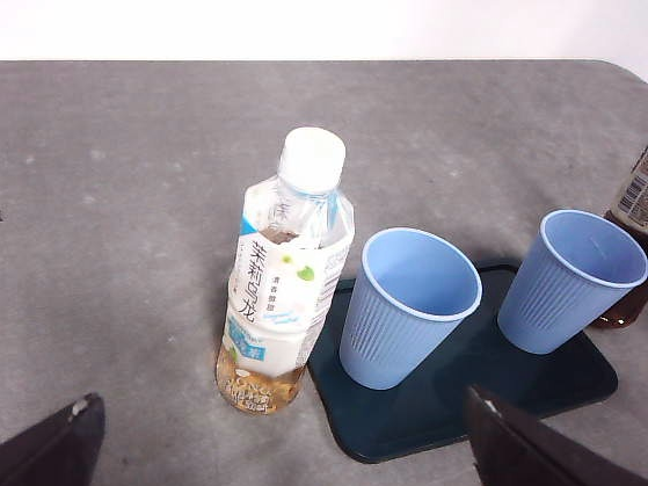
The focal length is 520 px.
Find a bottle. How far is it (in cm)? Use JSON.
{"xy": [296, 234], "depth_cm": 26.1}
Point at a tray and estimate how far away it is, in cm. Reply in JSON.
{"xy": [378, 426], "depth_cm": 38.6}
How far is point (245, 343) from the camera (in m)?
0.325
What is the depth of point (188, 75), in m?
0.659
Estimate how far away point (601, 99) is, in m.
0.853
